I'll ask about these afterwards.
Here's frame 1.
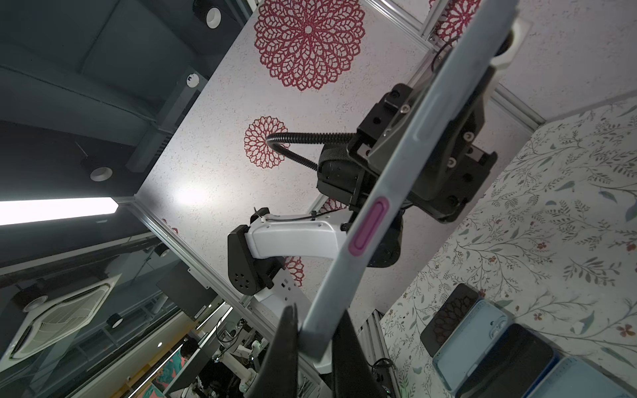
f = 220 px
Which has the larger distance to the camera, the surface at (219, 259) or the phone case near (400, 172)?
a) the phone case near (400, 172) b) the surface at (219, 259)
b

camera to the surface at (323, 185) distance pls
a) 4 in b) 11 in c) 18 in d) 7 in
b

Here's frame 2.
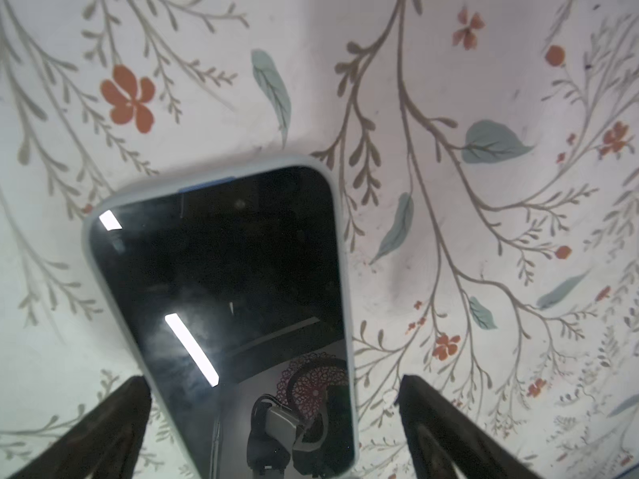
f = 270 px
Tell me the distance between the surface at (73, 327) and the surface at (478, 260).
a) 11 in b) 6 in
b

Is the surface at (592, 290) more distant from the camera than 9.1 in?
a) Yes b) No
b

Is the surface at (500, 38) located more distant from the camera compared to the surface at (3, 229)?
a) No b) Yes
b

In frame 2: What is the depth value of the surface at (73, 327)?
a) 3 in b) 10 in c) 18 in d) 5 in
a

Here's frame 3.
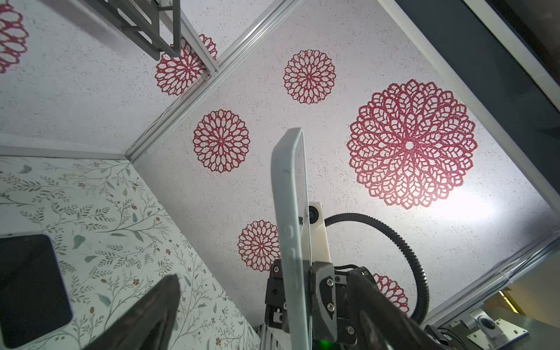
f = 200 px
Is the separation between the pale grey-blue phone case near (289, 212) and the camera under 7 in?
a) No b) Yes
b

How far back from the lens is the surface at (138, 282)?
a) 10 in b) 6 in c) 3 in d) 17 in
d

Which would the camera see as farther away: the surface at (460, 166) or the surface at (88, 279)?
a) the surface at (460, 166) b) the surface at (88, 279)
a

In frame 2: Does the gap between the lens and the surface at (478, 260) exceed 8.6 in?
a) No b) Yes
a

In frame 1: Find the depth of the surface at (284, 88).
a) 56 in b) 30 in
b

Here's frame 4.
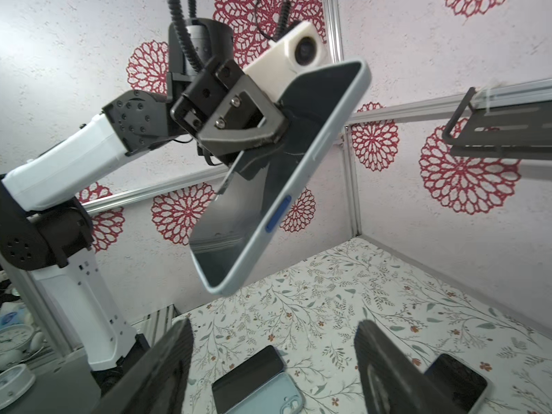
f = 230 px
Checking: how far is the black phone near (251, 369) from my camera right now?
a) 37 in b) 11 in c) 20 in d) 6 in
c

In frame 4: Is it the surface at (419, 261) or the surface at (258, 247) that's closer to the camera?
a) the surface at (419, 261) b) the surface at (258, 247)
b

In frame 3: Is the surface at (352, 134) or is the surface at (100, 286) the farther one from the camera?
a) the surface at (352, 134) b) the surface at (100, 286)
a

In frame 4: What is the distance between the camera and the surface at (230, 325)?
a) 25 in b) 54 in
a

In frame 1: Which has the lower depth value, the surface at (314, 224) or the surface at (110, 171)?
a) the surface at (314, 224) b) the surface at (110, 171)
a

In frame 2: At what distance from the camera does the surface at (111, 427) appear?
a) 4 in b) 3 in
b

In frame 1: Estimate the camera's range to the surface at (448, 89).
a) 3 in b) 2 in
a

